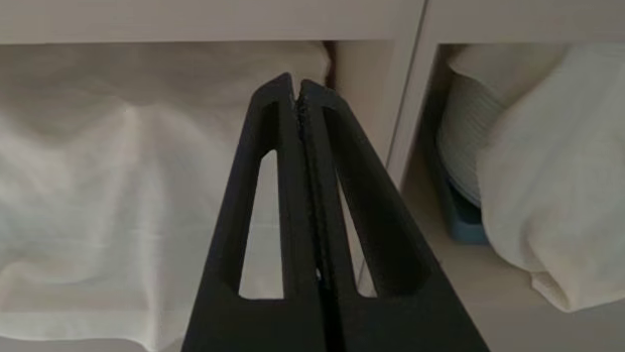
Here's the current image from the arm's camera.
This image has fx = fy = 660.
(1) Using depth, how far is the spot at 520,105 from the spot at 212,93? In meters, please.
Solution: ~0.328m
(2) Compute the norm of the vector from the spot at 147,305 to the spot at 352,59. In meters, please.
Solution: ~0.359m
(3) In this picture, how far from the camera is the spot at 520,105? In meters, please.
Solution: ~0.717m
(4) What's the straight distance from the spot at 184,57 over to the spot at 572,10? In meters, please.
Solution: ~0.410m
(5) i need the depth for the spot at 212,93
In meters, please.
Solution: ~0.715m
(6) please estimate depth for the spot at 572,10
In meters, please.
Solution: ~0.501m
